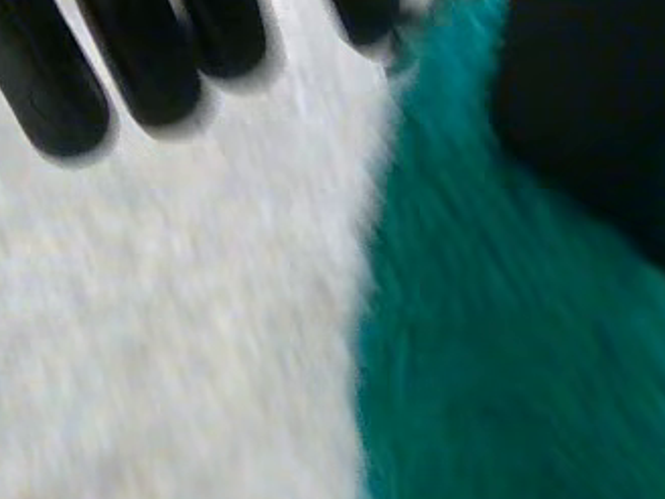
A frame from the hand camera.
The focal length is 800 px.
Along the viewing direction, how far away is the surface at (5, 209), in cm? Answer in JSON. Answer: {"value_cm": 66.3}
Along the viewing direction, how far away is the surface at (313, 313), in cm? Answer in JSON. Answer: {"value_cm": 90.9}
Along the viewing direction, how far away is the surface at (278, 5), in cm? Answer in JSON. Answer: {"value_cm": 97.2}
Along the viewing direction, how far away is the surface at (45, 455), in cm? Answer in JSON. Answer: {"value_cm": 65.4}
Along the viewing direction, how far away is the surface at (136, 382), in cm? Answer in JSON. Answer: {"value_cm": 72.8}
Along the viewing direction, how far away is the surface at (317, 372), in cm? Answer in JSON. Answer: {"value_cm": 89.4}
